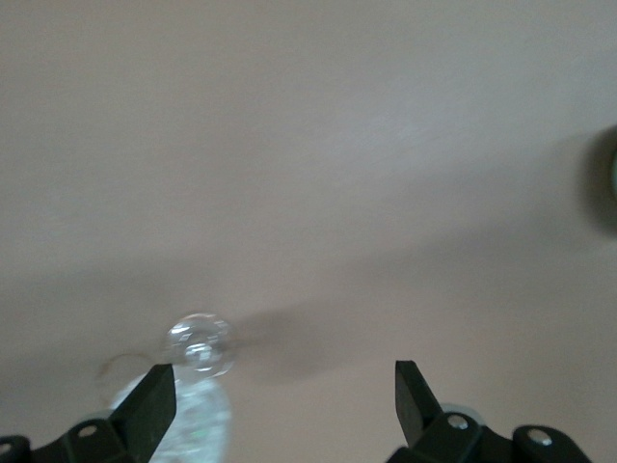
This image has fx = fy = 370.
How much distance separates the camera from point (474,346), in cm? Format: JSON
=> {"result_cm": 42.5}
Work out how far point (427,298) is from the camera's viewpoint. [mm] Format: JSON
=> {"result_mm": 412}
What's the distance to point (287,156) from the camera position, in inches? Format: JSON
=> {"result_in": 14.9}
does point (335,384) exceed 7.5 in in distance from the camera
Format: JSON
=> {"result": true}
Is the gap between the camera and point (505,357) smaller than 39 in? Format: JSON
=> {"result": true}
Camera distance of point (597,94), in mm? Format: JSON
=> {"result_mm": 413}
